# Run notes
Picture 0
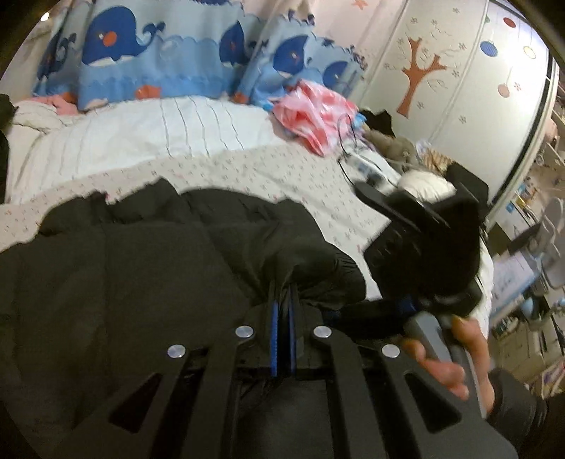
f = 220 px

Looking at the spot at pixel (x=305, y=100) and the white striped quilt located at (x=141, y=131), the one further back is the spot at pixel (x=305, y=100).
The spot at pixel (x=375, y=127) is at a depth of 119.3 centimetres.
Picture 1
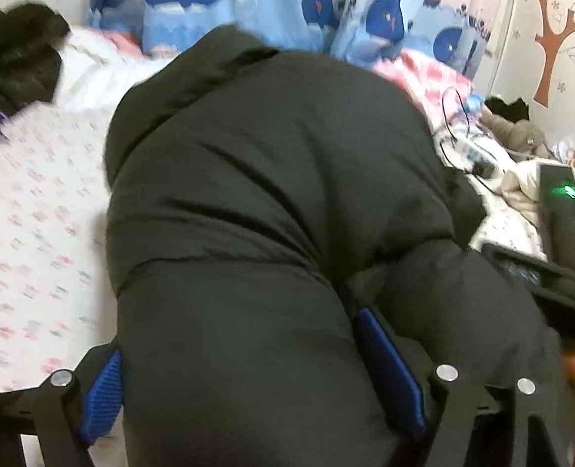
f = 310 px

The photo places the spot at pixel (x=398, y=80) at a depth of 76.2 centimetres.
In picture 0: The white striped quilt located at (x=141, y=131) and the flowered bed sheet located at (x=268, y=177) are 35.4 centimetres apart.
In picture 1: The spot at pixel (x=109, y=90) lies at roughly 56.8 centimetres from the camera.
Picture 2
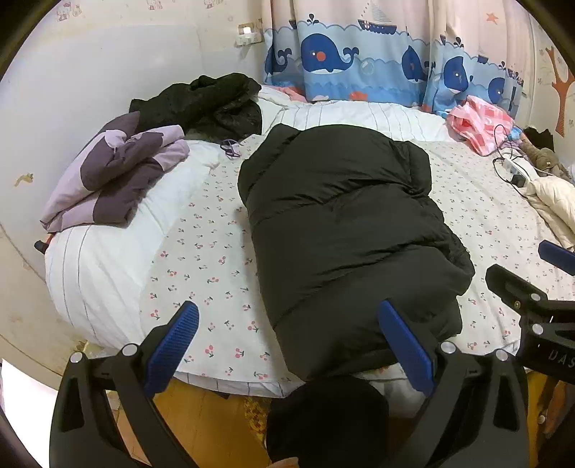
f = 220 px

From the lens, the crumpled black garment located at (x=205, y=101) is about 61.0 centimetres away.
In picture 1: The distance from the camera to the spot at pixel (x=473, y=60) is 111.2 centimetres.
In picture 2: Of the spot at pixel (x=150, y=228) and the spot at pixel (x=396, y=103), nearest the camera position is the spot at pixel (x=150, y=228).
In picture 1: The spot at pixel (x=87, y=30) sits 62.2 centimetres from the camera.
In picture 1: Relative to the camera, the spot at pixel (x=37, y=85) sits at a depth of 44.1 centimetres.
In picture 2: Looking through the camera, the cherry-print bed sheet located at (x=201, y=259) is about 35.6 centimetres away.
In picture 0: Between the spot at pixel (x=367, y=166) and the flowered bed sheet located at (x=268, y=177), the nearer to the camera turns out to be the flowered bed sheet located at (x=268, y=177).
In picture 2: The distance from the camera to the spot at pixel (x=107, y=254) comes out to 28.1 centimetres.
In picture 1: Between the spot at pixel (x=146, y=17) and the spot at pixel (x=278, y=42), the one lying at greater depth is the spot at pixel (x=278, y=42).
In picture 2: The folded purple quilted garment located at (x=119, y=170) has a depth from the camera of 29.5 centimetres.
